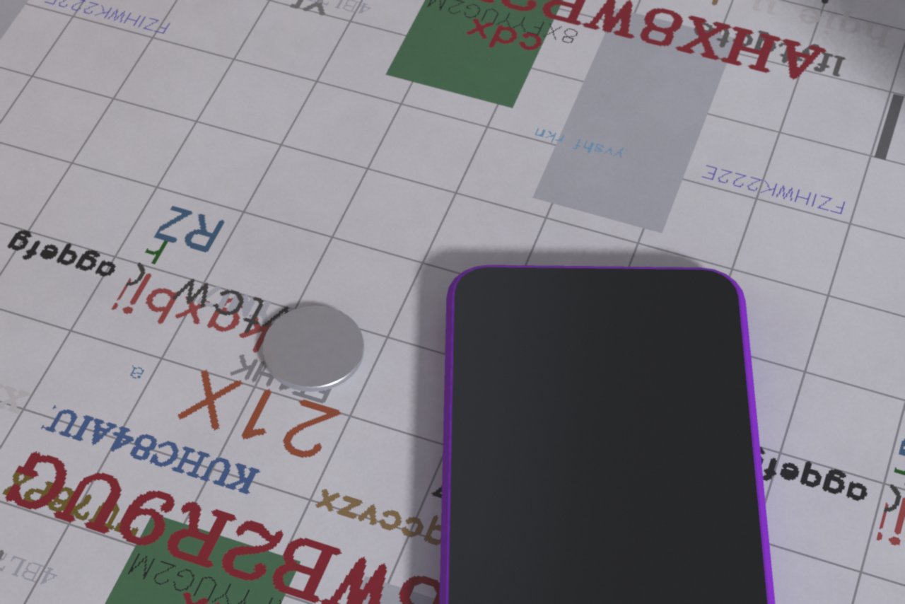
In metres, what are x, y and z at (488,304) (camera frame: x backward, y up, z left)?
(-0.456, -0.001, -0.009)

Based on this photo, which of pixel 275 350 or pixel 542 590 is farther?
pixel 275 350

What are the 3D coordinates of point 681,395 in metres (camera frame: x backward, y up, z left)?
(-0.440, -0.022, -0.054)

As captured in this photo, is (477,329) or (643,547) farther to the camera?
(477,329)

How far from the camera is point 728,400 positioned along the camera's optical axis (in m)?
0.439

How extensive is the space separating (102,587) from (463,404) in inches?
3.61

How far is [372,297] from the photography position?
18.43 inches

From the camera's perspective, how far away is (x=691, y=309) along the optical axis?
1.494 ft

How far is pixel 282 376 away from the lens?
451mm

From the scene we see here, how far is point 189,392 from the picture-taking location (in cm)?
45.1

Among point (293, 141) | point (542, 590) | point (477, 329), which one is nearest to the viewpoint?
point (542, 590)

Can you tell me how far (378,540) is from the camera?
42.6 cm

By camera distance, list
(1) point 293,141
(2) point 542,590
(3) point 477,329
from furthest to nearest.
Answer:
(1) point 293,141, (3) point 477,329, (2) point 542,590

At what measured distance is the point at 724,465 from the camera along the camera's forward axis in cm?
42.9

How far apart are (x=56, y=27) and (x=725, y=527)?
23.8 cm

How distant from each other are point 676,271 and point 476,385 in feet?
0.197

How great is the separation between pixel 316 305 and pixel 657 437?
0.091 meters

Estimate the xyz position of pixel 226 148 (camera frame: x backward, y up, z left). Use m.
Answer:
(-0.498, 0.041, 0.060)

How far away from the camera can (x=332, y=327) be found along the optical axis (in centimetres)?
46.0

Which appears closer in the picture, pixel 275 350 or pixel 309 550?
pixel 309 550

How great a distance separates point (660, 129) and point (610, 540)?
132mm

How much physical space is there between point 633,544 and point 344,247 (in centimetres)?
11.3

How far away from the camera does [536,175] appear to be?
492 millimetres
